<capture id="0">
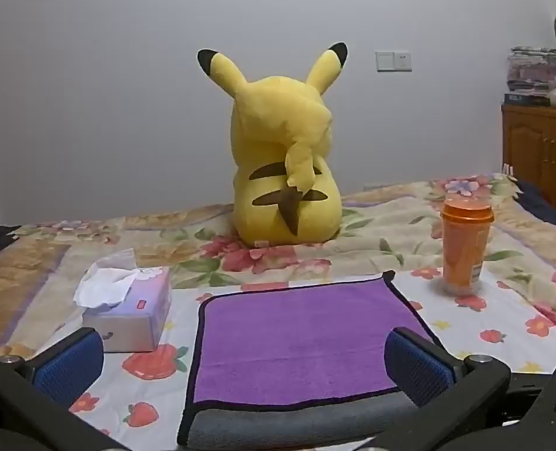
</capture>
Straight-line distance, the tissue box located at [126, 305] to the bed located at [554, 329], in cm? 56.1 centimetres
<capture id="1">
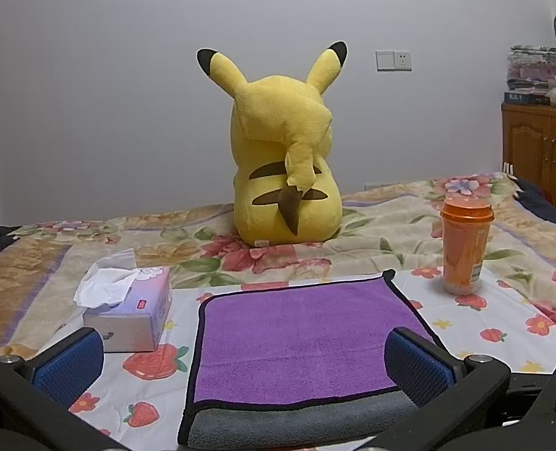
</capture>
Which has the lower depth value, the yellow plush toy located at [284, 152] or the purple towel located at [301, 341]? the purple towel
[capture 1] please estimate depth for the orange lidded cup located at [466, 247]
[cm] 59.1 centimetres
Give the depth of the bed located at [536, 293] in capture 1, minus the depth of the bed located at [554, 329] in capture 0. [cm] 13.0 centimetres
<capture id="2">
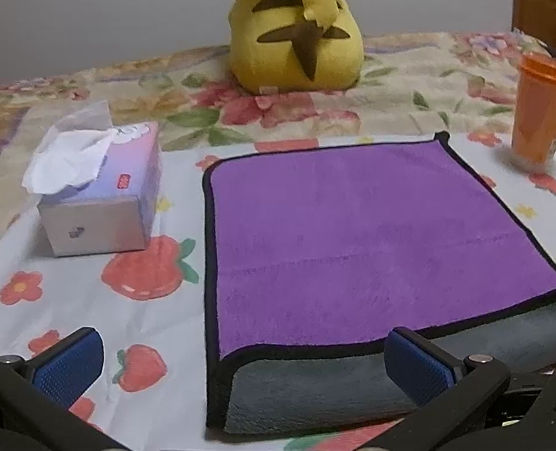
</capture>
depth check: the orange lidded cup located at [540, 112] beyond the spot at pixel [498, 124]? no
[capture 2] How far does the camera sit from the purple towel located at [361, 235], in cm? 36.7 centimetres
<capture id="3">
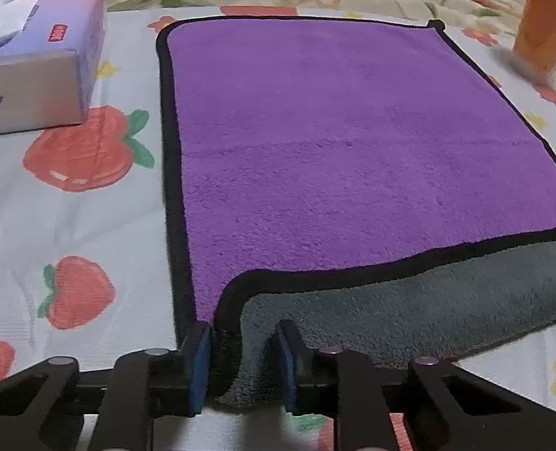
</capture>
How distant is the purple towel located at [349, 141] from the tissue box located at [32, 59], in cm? 19.8 centimetres
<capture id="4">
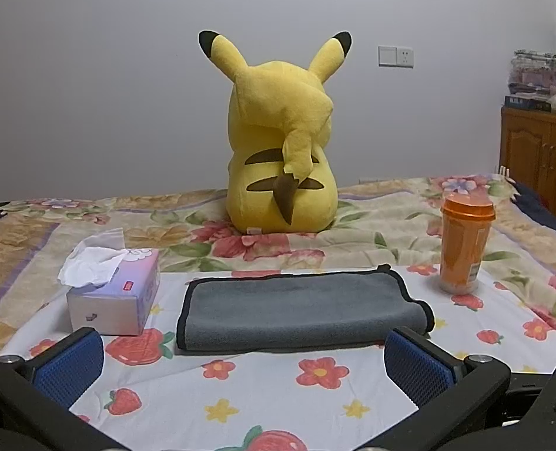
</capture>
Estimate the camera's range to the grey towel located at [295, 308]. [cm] 53.8 centimetres
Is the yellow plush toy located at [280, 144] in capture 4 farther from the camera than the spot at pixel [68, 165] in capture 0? no
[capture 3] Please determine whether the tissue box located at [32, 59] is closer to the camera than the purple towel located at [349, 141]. yes
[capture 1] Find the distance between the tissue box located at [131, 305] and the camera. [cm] 51.4 centimetres
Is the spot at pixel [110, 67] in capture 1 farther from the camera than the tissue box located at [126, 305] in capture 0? yes
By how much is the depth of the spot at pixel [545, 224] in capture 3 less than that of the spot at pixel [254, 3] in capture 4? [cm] 143.7 centimetres
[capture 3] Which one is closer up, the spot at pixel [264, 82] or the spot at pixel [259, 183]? the spot at pixel [259, 183]
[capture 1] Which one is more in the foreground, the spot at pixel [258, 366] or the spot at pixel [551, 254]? the spot at pixel [258, 366]
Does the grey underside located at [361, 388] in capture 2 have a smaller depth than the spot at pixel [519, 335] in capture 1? yes
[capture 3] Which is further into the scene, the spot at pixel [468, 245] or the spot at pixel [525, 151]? the spot at pixel [525, 151]
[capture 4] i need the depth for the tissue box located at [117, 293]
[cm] 47.9 centimetres
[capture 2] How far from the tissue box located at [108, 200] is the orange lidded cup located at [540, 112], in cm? 45.8 centimetres
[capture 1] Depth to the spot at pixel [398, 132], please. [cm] 194.1 centimetres
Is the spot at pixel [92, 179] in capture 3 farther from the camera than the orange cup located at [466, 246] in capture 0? no
